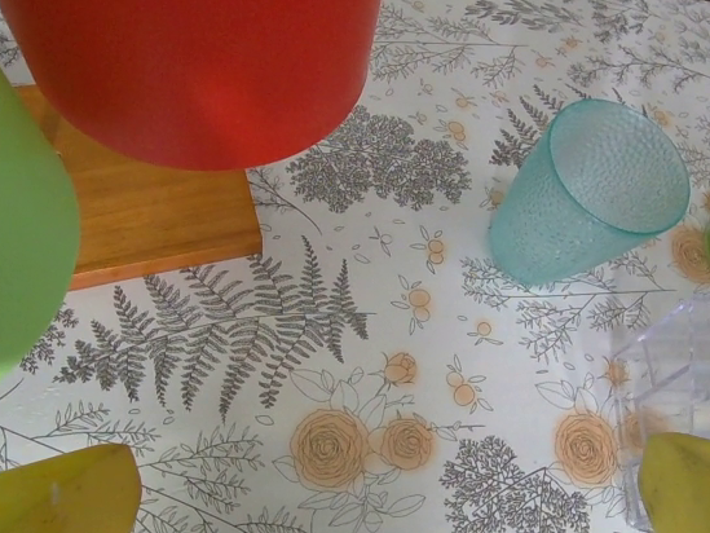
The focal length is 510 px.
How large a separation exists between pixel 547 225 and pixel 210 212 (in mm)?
177

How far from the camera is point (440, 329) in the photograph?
11.53 inches

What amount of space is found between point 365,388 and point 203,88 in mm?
205

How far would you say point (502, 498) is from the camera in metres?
0.260

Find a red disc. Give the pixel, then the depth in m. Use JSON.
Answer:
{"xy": [193, 60], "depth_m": 0.090}

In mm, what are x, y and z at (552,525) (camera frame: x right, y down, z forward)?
(106, 138, 259)

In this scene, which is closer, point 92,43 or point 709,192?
point 92,43

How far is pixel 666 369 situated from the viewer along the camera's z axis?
30.7 cm

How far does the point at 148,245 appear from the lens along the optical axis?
26.5 centimetres

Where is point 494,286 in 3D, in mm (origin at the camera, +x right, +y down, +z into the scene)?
(87, 13, 310)

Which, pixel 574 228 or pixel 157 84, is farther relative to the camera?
pixel 574 228

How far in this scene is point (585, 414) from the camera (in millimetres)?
287

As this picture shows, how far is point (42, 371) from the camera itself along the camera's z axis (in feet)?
0.818

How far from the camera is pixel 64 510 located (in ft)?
0.249

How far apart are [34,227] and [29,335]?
0.071ft

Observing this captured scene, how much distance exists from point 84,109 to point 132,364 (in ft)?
0.597

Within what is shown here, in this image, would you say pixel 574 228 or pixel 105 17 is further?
pixel 574 228

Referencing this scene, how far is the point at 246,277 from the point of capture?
0.286 m
